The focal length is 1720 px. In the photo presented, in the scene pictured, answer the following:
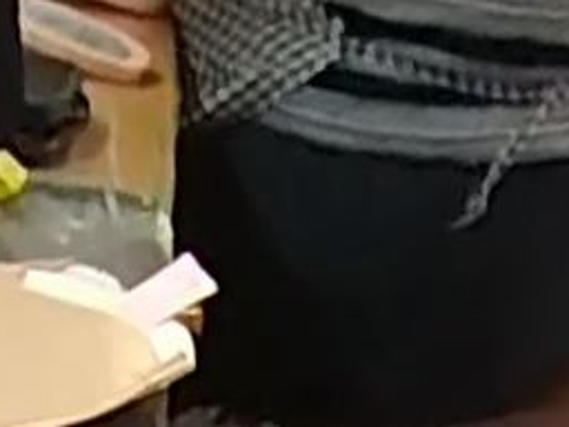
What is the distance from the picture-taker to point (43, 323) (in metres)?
0.50

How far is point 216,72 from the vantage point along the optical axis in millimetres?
932

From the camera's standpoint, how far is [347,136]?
91.9 cm

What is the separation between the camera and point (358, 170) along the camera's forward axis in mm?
930

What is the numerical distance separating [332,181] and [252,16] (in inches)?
3.87

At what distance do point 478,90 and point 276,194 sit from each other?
12.3cm

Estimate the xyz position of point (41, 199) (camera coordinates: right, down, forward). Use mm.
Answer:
(-94, -5, 676)

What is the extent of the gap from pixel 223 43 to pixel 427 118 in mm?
118

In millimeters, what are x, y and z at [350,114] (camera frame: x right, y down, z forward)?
(35, -53, 918)

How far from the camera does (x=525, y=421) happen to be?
1.03 m

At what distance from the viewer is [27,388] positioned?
47.4 centimetres

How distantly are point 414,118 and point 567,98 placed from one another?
0.309 feet

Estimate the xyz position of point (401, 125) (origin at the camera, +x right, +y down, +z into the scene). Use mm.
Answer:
(63, -47, 918)

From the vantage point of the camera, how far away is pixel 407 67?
3.008 feet

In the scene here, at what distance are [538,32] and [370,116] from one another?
0.10 meters

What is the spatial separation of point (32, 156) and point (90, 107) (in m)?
0.09

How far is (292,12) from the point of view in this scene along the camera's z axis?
3.011ft

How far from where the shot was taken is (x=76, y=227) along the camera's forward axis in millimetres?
666
